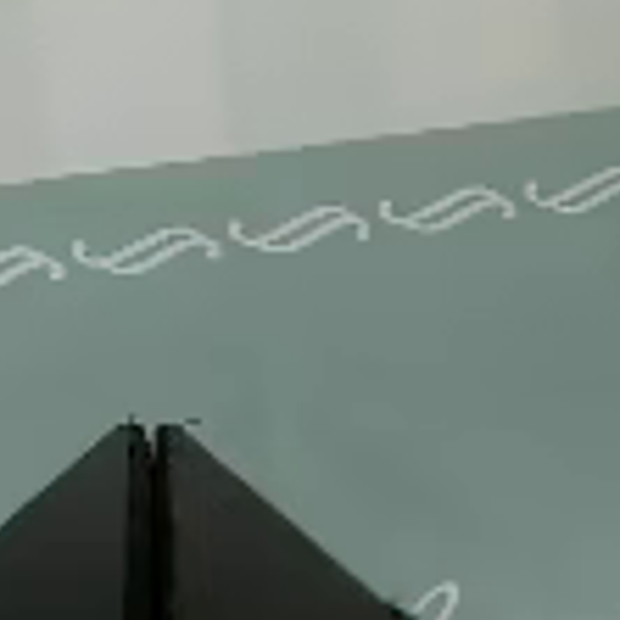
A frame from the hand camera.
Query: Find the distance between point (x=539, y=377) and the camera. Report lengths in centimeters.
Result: 32.7 centimeters.
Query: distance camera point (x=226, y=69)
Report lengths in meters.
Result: 0.287 meters.
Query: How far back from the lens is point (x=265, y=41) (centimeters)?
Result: 28.8 centimeters.
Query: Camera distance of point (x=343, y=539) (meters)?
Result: 0.321 meters.
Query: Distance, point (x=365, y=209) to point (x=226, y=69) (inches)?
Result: 1.8 inches.
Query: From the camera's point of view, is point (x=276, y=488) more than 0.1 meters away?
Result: Yes.
